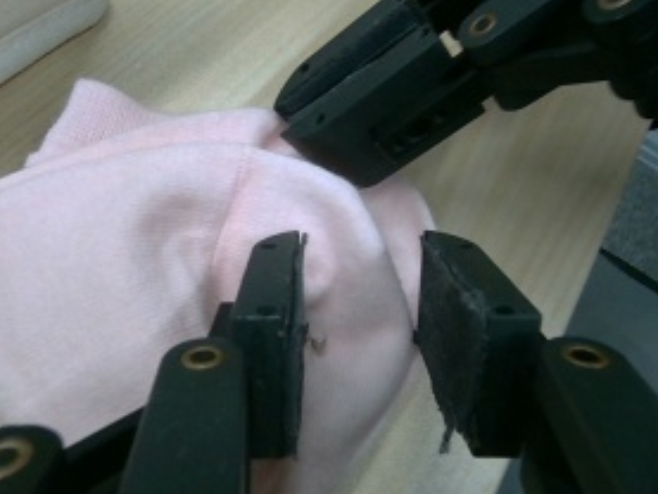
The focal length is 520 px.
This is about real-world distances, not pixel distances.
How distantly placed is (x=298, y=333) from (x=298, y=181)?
30 mm

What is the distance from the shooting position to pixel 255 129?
0.120 meters

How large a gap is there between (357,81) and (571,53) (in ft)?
0.132

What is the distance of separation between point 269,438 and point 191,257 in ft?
0.116

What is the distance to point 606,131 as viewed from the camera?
180mm

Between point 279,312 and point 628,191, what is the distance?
1160 mm

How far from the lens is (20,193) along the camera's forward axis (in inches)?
3.32

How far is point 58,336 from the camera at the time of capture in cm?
8.1

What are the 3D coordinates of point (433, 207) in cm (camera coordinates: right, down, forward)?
(3.0, -1.1, 14.9)

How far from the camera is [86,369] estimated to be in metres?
0.079

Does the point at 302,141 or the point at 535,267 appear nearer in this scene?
the point at 302,141

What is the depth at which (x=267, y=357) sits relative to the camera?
6.9cm

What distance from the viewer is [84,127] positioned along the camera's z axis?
0.393ft

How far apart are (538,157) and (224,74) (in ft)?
0.337

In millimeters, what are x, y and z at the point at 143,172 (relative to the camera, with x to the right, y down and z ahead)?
(-33, -13, 89)

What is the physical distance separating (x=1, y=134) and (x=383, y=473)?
0.411 feet

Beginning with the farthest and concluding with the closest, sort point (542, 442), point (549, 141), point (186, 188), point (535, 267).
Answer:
point (549, 141)
point (535, 267)
point (186, 188)
point (542, 442)

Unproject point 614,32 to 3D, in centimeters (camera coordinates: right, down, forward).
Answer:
(4.5, -3.4, 8.1)

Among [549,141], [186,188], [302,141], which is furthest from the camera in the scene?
[549,141]

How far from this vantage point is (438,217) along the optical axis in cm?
14.8

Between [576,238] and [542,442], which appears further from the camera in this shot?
[576,238]

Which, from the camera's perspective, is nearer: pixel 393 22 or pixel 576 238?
pixel 393 22

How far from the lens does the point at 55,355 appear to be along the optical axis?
8.0 cm
